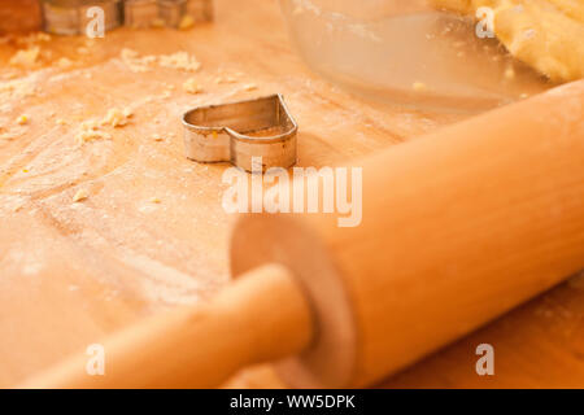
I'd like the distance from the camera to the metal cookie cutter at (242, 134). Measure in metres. Maybe 0.441 metres.
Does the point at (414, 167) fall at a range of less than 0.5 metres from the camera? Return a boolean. true
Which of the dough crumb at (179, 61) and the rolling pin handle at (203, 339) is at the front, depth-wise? It looks like the rolling pin handle is nearer.
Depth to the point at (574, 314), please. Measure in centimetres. About 34.3 centimetres.
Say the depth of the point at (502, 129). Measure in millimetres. Roughly 322 millimetres.
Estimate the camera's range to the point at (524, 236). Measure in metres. Around 0.308 metres.
